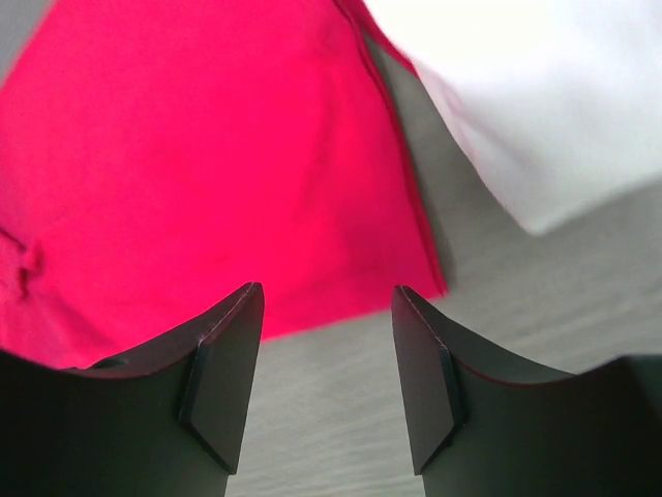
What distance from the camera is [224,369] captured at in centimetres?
9.9

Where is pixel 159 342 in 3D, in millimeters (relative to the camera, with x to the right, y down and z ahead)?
(-39, 21, 91)

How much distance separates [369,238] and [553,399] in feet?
0.54

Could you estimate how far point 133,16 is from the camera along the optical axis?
0.27m

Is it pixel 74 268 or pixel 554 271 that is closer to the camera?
pixel 554 271

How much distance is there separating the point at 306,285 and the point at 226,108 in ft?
0.38

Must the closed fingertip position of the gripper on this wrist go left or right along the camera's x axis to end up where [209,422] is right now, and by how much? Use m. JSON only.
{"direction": "left", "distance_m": 0.024}

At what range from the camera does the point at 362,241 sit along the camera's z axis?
20.9 cm

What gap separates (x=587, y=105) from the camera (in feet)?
0.34

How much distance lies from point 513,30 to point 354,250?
127mm

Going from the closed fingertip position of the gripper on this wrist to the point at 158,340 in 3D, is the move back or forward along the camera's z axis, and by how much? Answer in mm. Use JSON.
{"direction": "back", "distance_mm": 57}

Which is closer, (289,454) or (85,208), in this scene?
(289,454)

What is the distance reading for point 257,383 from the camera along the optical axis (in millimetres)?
269

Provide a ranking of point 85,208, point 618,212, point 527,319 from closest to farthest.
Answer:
1. point 618,212
2. point 527,319
3. point 85,208

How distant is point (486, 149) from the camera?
0.406 ft

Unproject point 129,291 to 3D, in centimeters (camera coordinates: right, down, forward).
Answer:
(-16.4, 3.5, 32.5)

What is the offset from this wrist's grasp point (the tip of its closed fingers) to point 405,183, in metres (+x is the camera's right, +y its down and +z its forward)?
(0.038, -0.049, 0.044)

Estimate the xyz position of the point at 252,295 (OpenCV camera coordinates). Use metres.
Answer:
(-0.026, 0.015, 0.132)

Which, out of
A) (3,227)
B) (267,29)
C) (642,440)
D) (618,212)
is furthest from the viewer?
(3,227)

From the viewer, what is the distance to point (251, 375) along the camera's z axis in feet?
0.43

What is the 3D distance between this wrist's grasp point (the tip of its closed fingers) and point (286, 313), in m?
0.10

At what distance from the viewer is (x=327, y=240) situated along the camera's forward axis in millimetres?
221

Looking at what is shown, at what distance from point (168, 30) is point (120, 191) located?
0.12 metres

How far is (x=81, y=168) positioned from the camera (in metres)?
0.33

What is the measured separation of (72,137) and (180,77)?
0.14 metres

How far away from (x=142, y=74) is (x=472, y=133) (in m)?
0.25

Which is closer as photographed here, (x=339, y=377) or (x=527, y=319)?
(x=527, y=319)
